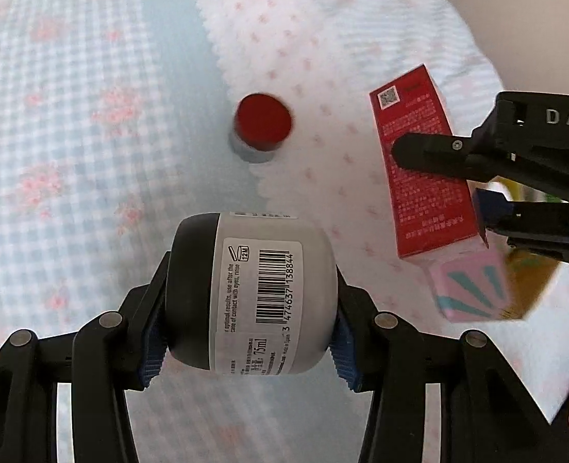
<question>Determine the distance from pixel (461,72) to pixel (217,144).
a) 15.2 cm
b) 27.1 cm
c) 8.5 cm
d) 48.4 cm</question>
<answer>d)</answer>
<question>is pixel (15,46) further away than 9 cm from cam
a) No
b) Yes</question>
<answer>b)</answer>
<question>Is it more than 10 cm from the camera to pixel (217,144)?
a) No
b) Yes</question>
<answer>b)</answer>
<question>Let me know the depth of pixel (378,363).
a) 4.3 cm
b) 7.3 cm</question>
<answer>b)</answer>
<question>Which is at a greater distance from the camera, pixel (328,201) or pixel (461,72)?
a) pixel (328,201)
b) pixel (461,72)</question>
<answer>b)</answer>
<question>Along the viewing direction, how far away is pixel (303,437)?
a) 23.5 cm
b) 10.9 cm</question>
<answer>a)</answer>
